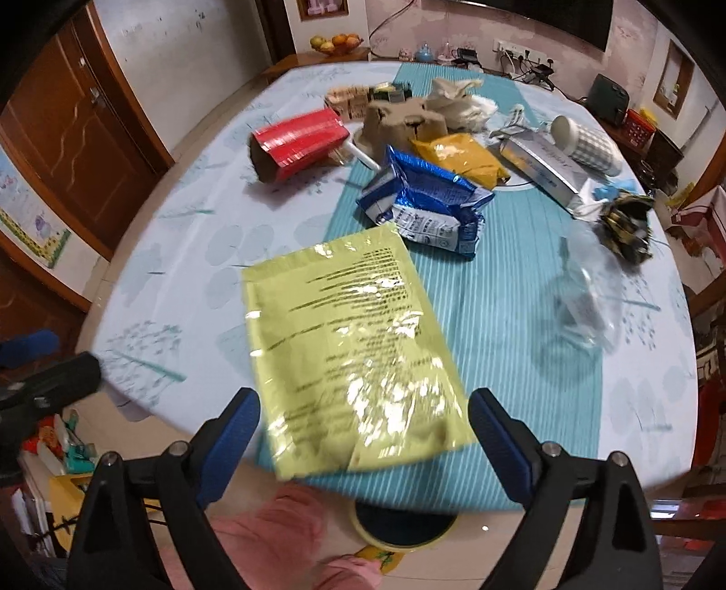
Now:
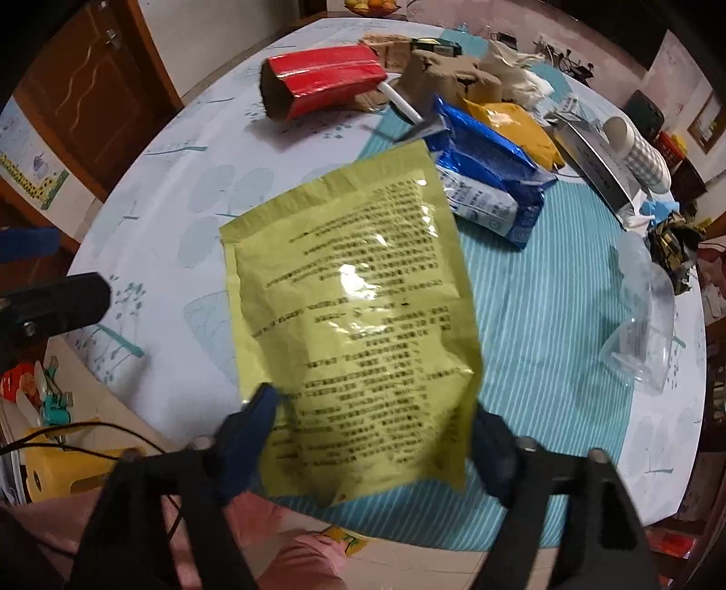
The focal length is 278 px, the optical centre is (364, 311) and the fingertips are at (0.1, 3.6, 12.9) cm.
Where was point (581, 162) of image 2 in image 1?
[526, 169]
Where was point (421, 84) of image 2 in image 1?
[379, 132]
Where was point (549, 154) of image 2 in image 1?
[493, 171]
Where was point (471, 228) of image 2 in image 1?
[427, 249]
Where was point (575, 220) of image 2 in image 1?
[523, 222]
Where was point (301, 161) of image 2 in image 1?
[292, 216]
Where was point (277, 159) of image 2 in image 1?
[273, 216]
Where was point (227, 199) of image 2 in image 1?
[239, 253]
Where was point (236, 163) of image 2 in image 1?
[241, 223]
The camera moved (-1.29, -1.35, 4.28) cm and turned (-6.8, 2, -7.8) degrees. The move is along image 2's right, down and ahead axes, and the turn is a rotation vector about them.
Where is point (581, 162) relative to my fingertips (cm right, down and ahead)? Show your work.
In image 1: (526, 169)
Lens distortion: too large to triangulate
Depth ~ 16.0 cm
Right of the camera ~ 18.9 cm
Down from the camera ~ -13.0 cm
From the fingertips = (right, down, depth) - fingertips = (18.9, -13.0, 16.0) - (0.1, 3.6, 12.9) = (18.8, -16.6, 3.1) cm
Between the fingers? no
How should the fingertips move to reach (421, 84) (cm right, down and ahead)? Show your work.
In image 1: (379, 132)
Lens distortion: too large to triangulate
Depth ~ 16.9 cm
Right of the camera ~ 4.7 cm
Down from the camera ~ -18.9 cm
From the fingertips = (right, down, depth) - fingertips = (4.7, -18.9, 16.9) - (0.1, 3.6, 12.9) = (4.6, -22.5, 4.0) cm
Between the fingers? no
